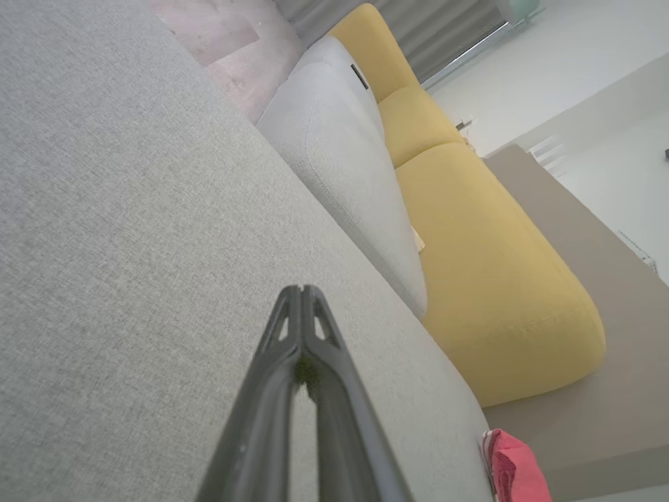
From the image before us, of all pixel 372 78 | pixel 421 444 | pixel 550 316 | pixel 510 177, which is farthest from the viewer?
pixel 372 78

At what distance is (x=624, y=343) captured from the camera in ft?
3.011

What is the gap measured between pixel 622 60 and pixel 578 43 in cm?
51.6

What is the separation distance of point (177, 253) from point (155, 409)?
88 millimetres

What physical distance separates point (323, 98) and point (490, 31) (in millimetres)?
3194

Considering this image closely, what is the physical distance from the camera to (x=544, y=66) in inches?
90.24

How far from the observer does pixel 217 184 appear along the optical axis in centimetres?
26.3

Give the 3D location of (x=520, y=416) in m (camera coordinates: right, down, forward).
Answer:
(0.499, 0.446, 0.936)

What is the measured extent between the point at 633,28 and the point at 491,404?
2306mm

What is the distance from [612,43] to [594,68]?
0.245m

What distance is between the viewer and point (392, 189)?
109.9 cm

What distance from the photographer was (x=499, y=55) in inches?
112.36

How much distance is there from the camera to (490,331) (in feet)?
2.779

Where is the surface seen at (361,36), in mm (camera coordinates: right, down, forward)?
(197, -1586, 2587)

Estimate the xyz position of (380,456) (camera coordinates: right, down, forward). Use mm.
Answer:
(8, 34, 55)

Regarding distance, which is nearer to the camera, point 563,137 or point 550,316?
point 550,316

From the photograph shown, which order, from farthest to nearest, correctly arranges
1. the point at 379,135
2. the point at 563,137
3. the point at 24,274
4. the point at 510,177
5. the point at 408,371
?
the point at 563,137, the point at 510,177, the point at 379,135, the point at 408,371, the point at 24,274

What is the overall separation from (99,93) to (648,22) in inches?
110.12

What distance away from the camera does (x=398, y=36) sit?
337.4 cm

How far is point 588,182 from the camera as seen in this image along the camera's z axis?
172.9cm

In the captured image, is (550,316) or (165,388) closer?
(165,388)

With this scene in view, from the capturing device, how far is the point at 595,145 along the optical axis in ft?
6.171
